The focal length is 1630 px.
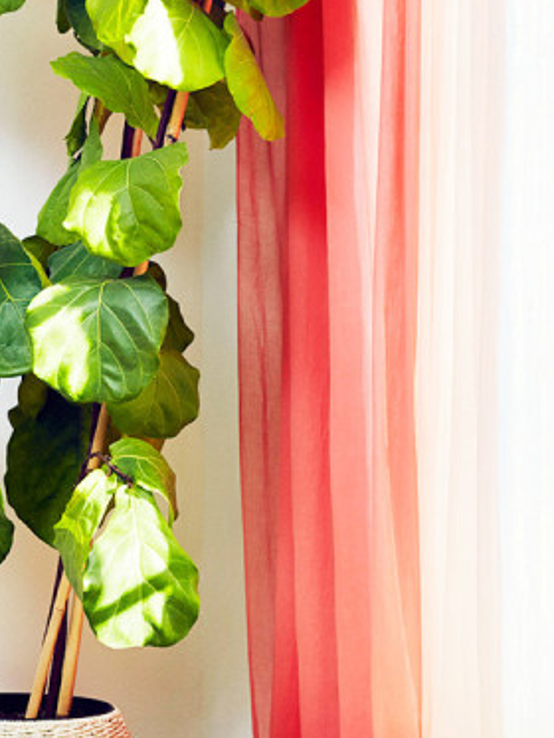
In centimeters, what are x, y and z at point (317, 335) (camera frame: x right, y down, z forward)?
(7, -5, 268)

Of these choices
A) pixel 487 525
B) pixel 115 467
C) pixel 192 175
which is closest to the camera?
pixel 487 525

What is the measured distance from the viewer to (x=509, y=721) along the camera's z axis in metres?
2.17

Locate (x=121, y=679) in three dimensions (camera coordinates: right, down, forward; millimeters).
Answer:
(-318, 635, 3289)

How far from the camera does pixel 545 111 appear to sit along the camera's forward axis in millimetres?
2158

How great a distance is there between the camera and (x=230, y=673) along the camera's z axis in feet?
10.7

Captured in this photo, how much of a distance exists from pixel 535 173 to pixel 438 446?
42 cm

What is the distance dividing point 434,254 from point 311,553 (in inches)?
22.8

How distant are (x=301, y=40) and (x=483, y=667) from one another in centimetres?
114

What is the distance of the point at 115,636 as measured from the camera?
240 centimetres

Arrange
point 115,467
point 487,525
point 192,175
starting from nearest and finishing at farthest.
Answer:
point 487,525, point 115,467, point 192,175

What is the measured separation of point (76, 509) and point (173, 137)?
0.67 m

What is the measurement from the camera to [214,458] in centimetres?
337

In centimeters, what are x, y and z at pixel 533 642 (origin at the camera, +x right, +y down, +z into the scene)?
(34, 36, 212)

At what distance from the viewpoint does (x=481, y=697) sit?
218 cm

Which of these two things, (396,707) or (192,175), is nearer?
(396,707)

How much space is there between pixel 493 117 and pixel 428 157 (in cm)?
15

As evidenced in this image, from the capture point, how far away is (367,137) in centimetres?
256

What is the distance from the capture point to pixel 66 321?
2.49 meters

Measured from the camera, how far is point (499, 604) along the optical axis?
215 cm

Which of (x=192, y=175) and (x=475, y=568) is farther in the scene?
(x=192, y=175)

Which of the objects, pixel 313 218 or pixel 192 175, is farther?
pixel 192 175

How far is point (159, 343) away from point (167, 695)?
1.11 m
